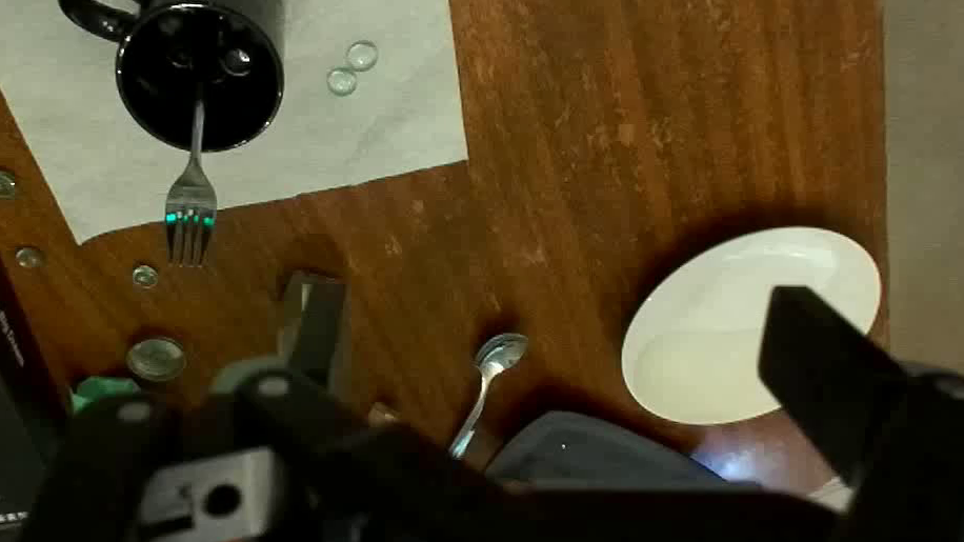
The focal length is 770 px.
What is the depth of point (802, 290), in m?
0.147
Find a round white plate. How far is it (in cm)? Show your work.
Pixel: (691, 352)
Edge pixels: (645, 408), (845, 236)
Span in pixels = sqrt((845 - 645)^2 + (408 - 236)^2) = 264 px
True span ≈ 21.5 cm
Depth = focal length * true span / span in pixels = 770 * 21.5 / 264 = 62.7 cm
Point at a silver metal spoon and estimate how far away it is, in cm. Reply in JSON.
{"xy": [500, 356], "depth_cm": 63.4}
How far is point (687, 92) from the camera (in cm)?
53.7
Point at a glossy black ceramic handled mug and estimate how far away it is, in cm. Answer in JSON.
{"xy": [207, 34], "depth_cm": 42.8}
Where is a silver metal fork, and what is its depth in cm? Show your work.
Pixel: (192, 199)
Edge pixels: (186, 264), (199, 92)
Span in pixels = sqrt((199 - 186)^2 + (264 - 92)^2) = 172 px
True span ≈ 9.4 cm
Depth = focal length * true span / span in pixels = 770 * 9.4 / 172 = 42.1 cm
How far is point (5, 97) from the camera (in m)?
0.473
